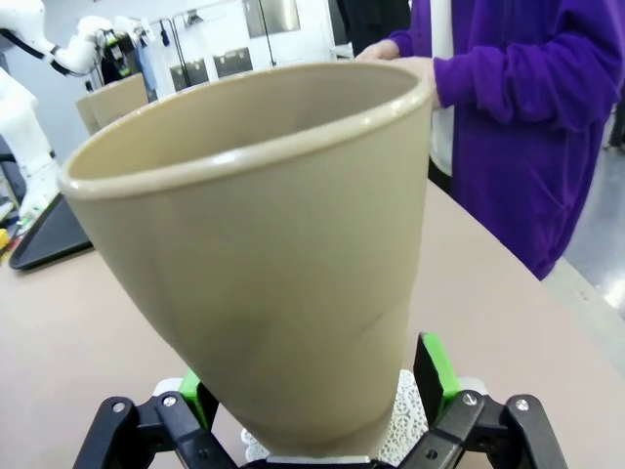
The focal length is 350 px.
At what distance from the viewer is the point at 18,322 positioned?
0.879ft

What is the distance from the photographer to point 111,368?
21.2 cm

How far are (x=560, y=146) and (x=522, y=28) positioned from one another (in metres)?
0.180

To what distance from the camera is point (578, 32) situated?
305 millimetres

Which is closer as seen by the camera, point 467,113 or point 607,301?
point 467,113

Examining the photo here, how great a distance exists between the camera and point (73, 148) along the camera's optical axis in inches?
136.99

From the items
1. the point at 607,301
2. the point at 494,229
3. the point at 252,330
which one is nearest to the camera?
the point at 252,330

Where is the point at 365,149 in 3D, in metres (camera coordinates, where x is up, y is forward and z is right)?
(0.015, 0.054, 0.008)

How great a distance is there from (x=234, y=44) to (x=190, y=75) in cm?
61.9

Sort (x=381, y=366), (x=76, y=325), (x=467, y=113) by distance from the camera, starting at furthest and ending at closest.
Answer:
(x=467, y=113)
(x=76, y=325)
(x=381, y=366)

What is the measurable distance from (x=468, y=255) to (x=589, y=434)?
0.152 meters

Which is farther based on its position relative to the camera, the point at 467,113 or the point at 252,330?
the point at 467,113

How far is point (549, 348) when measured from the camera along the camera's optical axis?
166 millimetres

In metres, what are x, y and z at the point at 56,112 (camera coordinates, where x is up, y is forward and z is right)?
(1.546, 3.185, -3.093)

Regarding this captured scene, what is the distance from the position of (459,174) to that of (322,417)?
1.739 feet

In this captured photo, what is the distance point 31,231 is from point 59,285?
0.213m

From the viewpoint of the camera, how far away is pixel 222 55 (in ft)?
11.763

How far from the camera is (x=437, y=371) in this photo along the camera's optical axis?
0.357ft

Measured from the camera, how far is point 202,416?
100 mm

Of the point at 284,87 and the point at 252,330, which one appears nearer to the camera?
the point at 252,330

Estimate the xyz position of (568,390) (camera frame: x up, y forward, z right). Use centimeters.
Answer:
(-7.7, 14.2, 13.3)

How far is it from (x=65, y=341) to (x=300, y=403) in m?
0.262

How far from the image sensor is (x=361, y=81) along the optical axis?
9.3cm
